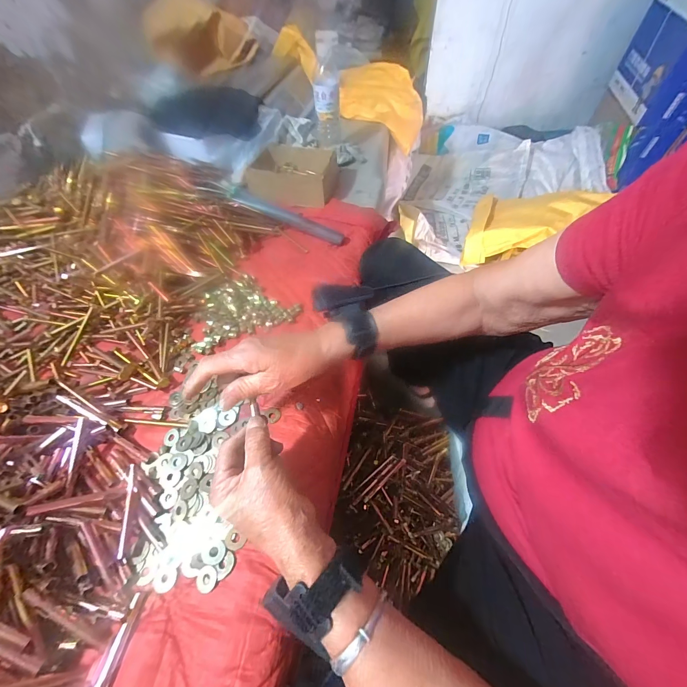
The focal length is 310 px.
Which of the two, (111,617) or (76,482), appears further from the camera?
(76,482)

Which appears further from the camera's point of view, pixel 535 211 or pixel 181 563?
pixel 535 211

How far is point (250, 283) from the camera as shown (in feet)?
1.810

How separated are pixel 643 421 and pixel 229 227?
2.055 ft

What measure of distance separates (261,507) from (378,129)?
1.086 m

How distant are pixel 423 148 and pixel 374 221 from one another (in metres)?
1.178

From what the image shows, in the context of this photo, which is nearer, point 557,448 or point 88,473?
point 557,448

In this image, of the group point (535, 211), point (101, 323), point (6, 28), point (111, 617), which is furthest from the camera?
point (535, 211)

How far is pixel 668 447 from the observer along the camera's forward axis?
17.4 cm

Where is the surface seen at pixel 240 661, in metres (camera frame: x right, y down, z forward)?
(-0.088, 0.271, 0.261)

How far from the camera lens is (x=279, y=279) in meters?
0.559

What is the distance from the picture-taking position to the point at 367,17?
198.4 centimetres

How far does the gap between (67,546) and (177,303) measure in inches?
12.82

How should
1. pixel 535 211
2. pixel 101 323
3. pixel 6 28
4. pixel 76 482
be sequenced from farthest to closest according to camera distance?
pixel 535 211 → pixel 6 28 → pixel 101 323 → pixel 76 482

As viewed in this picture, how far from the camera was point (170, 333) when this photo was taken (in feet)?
1.547

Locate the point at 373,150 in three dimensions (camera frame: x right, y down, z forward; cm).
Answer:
(8.7, -55.7, 88.4)

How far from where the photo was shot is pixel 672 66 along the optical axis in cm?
109.8

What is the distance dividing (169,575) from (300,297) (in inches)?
15.44

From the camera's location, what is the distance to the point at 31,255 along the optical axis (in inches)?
22.22

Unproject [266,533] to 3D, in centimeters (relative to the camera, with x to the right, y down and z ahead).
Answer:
(-5.9, 14.7, 23.6)

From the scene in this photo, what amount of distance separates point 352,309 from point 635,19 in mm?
2018

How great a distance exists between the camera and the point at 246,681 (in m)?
0.255

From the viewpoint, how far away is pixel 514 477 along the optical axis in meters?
0.316
